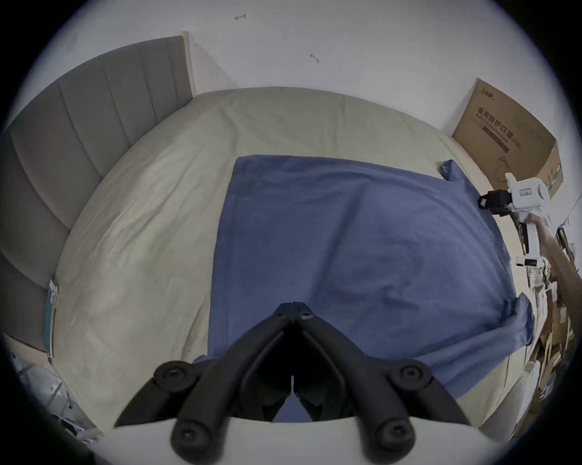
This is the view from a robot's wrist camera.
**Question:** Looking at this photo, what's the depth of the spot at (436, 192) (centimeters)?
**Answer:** 25.9

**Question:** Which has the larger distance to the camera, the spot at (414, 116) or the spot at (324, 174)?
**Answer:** spot at (414, 116)

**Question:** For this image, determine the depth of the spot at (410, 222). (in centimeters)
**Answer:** 21.5

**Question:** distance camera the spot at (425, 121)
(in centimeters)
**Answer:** 63.5

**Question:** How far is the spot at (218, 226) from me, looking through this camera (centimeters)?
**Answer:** 19.2

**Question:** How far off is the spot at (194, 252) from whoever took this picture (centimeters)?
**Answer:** 17.3

